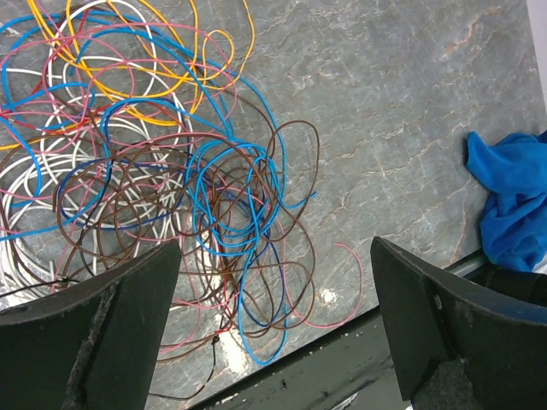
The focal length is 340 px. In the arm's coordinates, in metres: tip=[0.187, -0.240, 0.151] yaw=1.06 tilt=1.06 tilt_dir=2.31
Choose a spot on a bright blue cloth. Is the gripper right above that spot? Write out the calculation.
Bright blue cloth: at (511, 166)
Where the gripper would land: (196, 245)
Offset right in the picture ≈ 0.411 m
Offset up in the picture ≈ 0.097 m
Picture right, in the arm's axes = (cos(yaw), sin(yaw)) = (cos(1.06), sin(1.06)) = (0.489, 0.872)
Picture up, in the arm's axes = (-sin(yaw), cos(yaw)) = (-0.872, 0.489)
Move = offset right × picture right + offset up × picture up = 0.411 × (0.489, 0.872) + 0.097 × (-0.872, 0.489) = (0.116, 0.406) m
Target = tip + move = (0.187, -0.240) + (0.116, 0.406) = (0.303, 0.166) m
Distance to move = √(0.116² + 0.406²) = 0.422 m
Lined up (within 0.02 m)? 0.422 ≥ 0.02, so no
